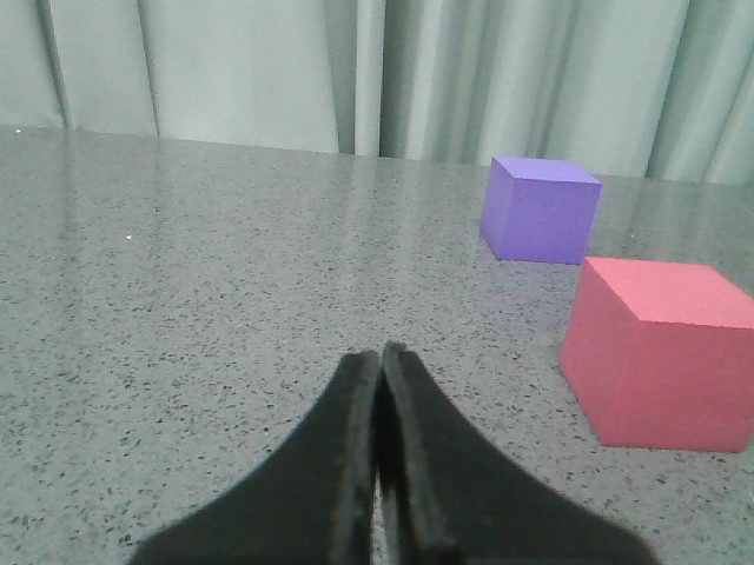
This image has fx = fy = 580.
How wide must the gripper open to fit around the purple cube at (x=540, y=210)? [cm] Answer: 7.9 centimetres
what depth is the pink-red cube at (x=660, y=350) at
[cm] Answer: 21.8 centimetres
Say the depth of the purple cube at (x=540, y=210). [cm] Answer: 39.0 centimetres
